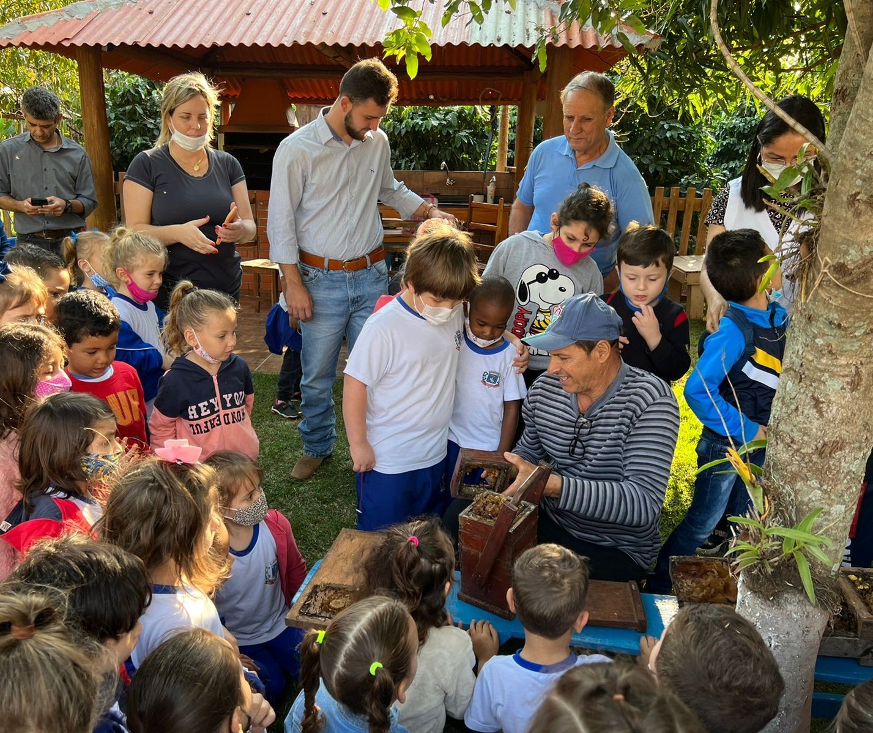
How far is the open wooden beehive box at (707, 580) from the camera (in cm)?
244.1
